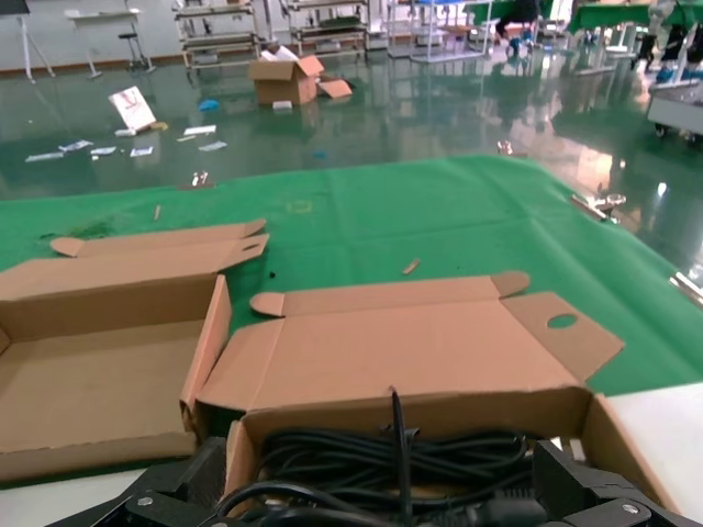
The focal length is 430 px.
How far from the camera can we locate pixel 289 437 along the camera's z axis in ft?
0.981

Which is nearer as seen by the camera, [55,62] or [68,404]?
[68,404]

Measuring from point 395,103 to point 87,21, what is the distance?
16.034 ft

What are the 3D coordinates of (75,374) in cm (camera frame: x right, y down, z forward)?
(-27.1, 10.6, 41.4)

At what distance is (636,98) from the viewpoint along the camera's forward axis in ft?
13.795

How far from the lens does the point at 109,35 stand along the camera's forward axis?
20.402 ft

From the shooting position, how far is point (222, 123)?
4051 millimetres

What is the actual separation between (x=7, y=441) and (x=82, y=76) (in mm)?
7307

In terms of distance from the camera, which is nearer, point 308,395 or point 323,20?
point 308,395

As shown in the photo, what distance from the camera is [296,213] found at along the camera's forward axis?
0.683 meters

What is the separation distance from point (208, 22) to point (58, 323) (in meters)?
6.919

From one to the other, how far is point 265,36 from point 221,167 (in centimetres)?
434.6

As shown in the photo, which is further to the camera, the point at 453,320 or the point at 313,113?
the point at 313,113

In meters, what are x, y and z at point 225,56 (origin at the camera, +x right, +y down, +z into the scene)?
(-1.925, -3.154, 6.421)

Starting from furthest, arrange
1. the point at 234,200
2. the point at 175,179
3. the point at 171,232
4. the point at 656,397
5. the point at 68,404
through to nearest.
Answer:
the point at 175,179
the point at 234,200
the point at 171,232
the point at 68,404
the point at 656,397

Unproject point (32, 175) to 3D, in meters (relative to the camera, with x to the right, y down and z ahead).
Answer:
(-2.370, -0.673, 3.136)

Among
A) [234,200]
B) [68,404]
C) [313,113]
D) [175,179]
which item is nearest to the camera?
[68,404]

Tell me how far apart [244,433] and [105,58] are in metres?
7.765

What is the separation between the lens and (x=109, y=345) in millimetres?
448

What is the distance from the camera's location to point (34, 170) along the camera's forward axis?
10.506 ft

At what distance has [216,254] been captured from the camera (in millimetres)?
542

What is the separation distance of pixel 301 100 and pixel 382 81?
1.595 m

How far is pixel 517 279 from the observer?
19.20 inches
